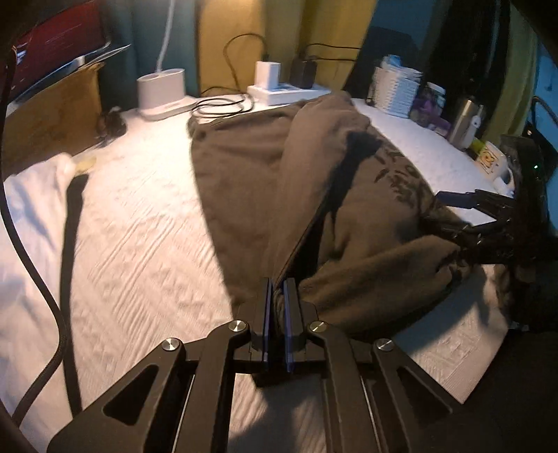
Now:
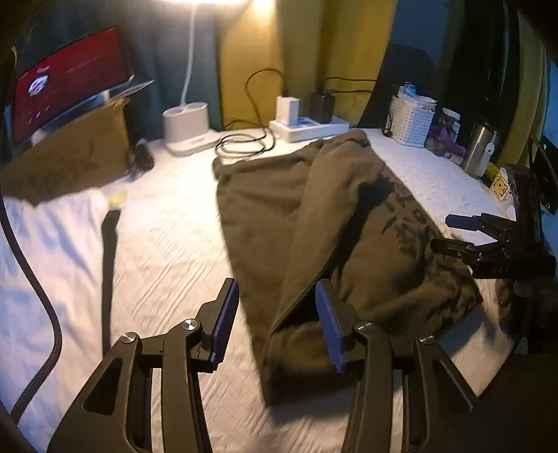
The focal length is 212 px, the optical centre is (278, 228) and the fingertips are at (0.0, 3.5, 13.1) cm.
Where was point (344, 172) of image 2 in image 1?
[329, 122]
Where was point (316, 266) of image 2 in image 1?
[307, 213]
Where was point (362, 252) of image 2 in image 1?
[356, 198]
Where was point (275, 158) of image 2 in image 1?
[254, 114]
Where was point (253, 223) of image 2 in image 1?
[230, 174]
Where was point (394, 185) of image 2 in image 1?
[381, 142]
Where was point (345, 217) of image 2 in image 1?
[335, 161]
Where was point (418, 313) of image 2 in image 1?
[427, 260]
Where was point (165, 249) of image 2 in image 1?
[133, 207]
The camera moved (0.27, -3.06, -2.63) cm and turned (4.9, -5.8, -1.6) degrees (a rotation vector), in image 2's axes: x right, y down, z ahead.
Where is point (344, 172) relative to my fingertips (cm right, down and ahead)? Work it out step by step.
Same point in image 1: (329, 122)
Lens distortion: too large to triangulate
Depth by eye ≈ 22.7 cm
Right of the camera ≈ 7.5 cm
Down from the camera ≈ -6.3 cm
From the fingertips = (right, down, depth) - fingertips = (7.5, -6.3, 22.7) - (0.0, 3.5, 13.1) = (7.5, -9.8, 9.6) cm
Between the fingers? no
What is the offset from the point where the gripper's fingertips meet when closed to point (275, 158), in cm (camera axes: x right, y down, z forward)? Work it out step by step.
Same point in image 1: (254, 114)
Lens distortion: too large to triangulate
Depth by eye ≈ 30.0 cm
Right of the camera ≈ -0.5 cm
Down from the camera ≈ -10.2 cm
From the fingertips = (right, down, depth) - fingertips = (-0.5, -10.2, 30.0) - (0.0, 3.5, 13.1) = (-0.5, -13.7, 16.9) cm
Between the fingers? no
